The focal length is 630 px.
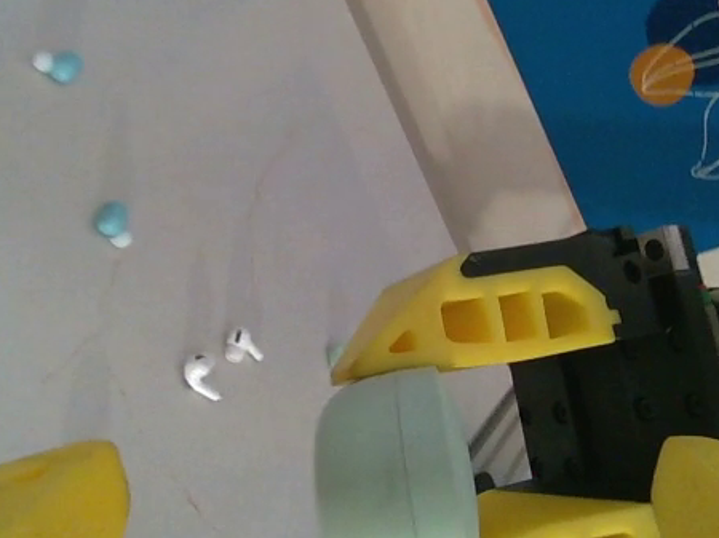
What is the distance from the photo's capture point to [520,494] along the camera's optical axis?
163mm

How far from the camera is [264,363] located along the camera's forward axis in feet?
1.431

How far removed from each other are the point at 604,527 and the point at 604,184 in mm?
607

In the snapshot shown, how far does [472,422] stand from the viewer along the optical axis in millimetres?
622

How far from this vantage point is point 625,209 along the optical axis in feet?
2.222

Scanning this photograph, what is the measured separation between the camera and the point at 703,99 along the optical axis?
612 mm

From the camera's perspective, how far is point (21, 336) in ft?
1.043

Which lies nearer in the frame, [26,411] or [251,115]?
[26,411]

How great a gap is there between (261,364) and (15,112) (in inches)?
8.43

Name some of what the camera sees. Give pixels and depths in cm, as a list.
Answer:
- patterned blue wall (699, 31): 59.8 cm

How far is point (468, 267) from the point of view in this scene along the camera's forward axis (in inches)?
5.58

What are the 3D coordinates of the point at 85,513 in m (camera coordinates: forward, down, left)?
(0.083, 0.031, 0.035)

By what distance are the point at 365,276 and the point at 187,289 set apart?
0.192m

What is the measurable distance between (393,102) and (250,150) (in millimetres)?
311

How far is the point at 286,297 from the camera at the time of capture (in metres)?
0.473

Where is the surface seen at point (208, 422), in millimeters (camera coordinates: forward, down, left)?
(387, 92, 91)

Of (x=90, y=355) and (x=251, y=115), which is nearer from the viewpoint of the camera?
(x=90, y=355)

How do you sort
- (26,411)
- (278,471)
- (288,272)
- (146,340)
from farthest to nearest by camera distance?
(288,272) > (278,471) > (146,340) > (26,411)
